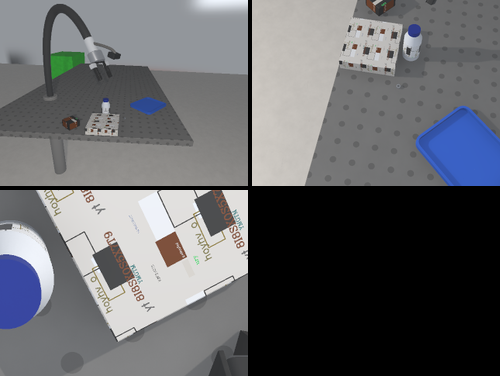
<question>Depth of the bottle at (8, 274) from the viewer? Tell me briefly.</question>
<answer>I'd estimate 0.215 metres.</answer>
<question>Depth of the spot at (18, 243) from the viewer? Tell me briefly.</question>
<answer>I'd estimate 0.238 metres.</answer>
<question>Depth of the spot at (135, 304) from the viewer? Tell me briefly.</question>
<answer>I'd estimate 0.301 metres.</answer>
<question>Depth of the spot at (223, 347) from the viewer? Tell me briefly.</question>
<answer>I'd estimate 0.353 metres.</answer>
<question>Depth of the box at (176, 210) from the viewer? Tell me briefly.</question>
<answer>I'd estimate 0.294 metres.</answer>
